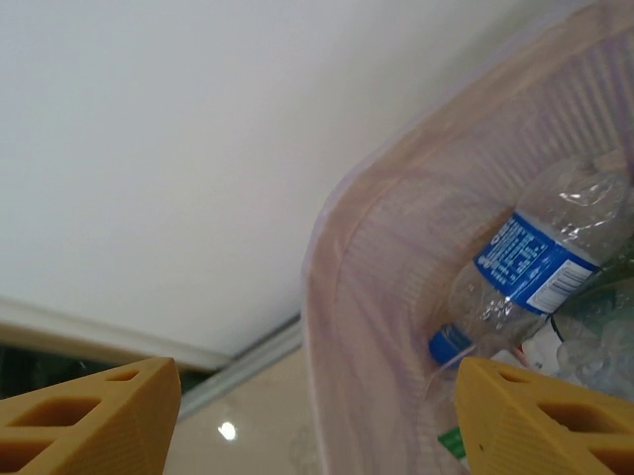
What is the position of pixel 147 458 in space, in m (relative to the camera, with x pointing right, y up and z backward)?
(-0.034, -0.045, -0.078)

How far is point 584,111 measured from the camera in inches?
8.41

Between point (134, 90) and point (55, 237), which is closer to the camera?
point (134, 90)

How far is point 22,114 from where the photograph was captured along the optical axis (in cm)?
38.8

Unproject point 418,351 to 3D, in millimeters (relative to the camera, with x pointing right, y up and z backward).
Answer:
(71, -79, -265)

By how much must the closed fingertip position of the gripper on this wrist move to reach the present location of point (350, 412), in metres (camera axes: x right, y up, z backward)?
(0.017, -0.056, -0.103)

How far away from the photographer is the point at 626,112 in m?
0.211

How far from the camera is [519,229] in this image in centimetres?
23.4

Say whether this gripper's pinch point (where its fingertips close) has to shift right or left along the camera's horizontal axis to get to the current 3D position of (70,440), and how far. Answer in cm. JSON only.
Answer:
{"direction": "left", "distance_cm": 3.8}

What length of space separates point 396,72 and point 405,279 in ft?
0.815

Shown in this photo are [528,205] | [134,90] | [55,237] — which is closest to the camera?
[528,205]

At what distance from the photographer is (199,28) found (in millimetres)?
354

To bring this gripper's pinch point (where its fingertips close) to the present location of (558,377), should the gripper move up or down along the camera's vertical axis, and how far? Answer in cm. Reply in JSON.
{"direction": "down", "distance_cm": 4.0}

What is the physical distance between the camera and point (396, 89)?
1.419ft

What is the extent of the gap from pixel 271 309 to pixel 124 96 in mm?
456

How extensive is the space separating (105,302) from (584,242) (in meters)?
0.661

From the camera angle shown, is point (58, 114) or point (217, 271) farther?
point (217, 271)

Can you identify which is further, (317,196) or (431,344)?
(317,196)

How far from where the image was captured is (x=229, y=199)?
515 mm

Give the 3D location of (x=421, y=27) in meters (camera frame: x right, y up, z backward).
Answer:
(0.106, 0.207, -0.385)

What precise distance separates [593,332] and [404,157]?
5.61 inches

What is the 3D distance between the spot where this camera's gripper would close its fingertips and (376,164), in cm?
15.8

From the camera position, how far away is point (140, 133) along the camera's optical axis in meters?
0.423

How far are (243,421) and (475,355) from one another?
53.4cm

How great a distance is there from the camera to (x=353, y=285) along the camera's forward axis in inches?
9.69

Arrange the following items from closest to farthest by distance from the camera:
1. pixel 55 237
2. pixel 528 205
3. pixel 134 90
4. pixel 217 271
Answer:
pixel 528 205, pixel 134 90, pixel 55 237, pixel 217 271

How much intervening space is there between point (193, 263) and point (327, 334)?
1.399 feet
